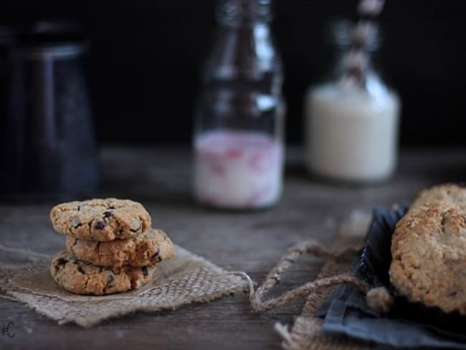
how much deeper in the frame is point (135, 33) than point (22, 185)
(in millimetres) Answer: ~182 millimeters
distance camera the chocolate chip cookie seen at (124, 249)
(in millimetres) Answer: ~717 millimeters
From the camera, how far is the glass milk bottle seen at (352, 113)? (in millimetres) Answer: ~1012 millimeters
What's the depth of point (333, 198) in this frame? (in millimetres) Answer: ~994 millimeters
